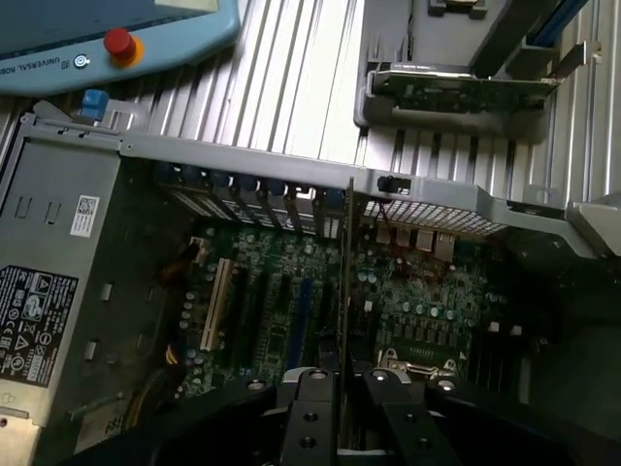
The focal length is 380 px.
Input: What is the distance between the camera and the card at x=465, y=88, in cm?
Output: Close to 35.1 cm.
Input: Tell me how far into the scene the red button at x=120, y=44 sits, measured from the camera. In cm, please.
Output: Roughly 38.3 cm.
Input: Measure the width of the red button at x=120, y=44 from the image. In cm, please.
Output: The red button at x=120, y=44: about 3.0 cm.
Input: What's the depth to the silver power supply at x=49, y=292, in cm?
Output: Maybe 22.8 cm.
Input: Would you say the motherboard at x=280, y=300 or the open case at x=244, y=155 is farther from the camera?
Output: That's the motherboard.
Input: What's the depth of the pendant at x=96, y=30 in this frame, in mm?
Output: Estimated at 411 mm.
